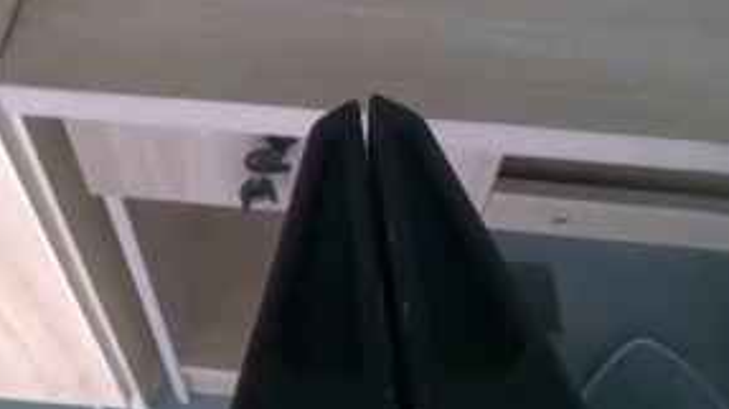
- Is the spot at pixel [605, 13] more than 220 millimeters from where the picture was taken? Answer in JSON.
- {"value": true}
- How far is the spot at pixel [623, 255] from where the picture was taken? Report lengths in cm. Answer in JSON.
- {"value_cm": 131.9}
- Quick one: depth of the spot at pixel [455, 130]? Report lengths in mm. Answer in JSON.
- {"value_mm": 504}
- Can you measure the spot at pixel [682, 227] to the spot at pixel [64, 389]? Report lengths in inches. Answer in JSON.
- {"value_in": 28.2}
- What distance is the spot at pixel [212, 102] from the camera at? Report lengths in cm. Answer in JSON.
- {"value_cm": 49.3}
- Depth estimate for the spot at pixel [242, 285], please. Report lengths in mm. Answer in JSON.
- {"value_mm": 1095}
